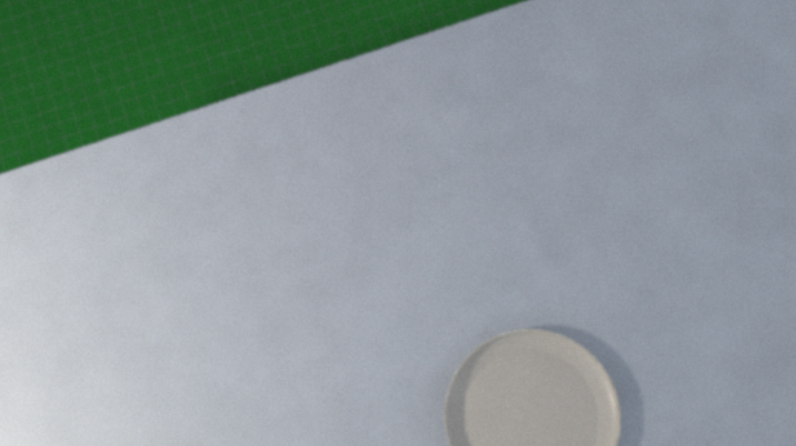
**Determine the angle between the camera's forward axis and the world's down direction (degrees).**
roughly 17°

